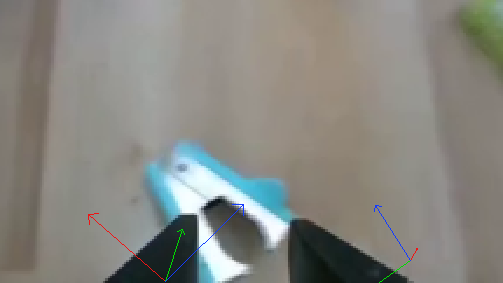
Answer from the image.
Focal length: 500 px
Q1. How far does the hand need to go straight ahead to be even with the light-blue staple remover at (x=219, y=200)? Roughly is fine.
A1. 7 cm or so.

